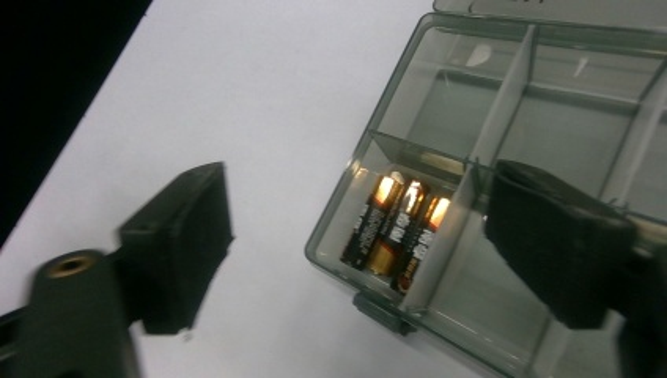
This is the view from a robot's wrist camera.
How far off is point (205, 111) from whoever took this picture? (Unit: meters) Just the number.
0.274
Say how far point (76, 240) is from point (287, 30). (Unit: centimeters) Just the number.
25.0
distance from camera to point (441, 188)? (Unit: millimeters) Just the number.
173
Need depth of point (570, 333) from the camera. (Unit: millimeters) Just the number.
137
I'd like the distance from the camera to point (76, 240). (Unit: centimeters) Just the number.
29.1
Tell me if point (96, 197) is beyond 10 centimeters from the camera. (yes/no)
Yes
